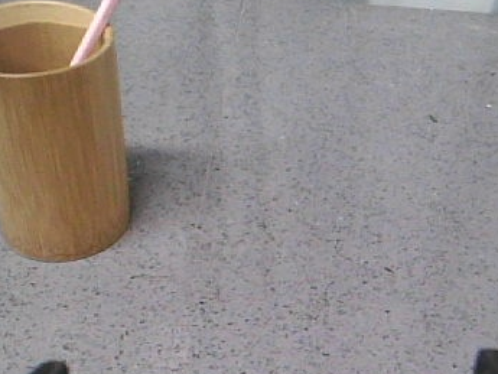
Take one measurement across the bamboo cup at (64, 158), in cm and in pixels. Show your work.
Physical size ≈ 14.6 cm
Endpoints: (16, 2), (93, 253)
Size in the image = √((93 - 16)² + (253 - 2)²) = 263 px
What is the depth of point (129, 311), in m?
0.397
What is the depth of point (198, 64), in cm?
59.6
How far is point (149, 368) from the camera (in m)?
0.370
